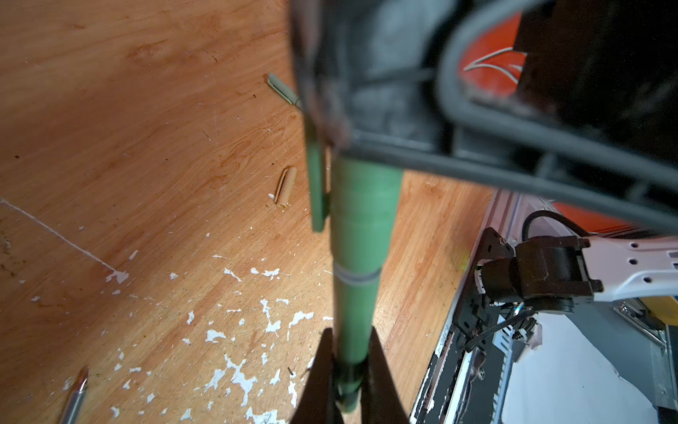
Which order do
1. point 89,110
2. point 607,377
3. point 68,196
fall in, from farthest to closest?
point 607,377
point 89,110
point 68,196

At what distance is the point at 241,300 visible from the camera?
26.8cm

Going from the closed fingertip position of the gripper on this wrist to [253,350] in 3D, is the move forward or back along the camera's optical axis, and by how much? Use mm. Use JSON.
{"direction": "forward", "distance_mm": 163}

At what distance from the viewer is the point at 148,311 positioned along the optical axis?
235 millimetres

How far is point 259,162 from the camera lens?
0.33m

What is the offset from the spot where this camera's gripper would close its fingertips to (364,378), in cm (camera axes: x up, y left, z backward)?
(-0.5, -0.8, 1.4)

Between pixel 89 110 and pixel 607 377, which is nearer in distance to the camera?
pixel 89 110

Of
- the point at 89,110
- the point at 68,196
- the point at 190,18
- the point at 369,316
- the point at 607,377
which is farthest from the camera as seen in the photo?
the point at 607,377

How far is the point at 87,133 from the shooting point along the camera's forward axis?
266 mm

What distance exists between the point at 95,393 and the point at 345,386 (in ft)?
0.87

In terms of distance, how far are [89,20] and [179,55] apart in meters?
0.10

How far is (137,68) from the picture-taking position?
312 millimetres

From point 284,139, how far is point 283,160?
0.04 m

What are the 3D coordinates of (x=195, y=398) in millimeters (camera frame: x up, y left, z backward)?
(-174, 143, -228)

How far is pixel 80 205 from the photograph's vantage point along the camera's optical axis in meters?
0.24

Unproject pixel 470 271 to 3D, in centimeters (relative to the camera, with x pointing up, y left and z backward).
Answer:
(-10.8, -21.5, -40.9)

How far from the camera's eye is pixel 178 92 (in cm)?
32.2

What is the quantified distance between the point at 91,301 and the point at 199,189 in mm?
137

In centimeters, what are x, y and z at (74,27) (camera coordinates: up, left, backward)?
(20.6, 34.0, -29.9)

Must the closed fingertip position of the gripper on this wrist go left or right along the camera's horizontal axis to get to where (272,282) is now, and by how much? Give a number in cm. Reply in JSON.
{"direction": "left", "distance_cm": 8.6}

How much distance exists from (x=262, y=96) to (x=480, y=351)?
0.49 metres

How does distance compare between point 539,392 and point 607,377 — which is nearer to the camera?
point 539,392

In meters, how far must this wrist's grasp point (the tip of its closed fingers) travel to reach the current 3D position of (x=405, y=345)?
0.28

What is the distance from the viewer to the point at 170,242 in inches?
10.29

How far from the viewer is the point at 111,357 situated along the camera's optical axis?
0.22 m

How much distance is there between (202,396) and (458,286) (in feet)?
1.20

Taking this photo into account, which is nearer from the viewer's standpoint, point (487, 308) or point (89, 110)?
point (89, 110)
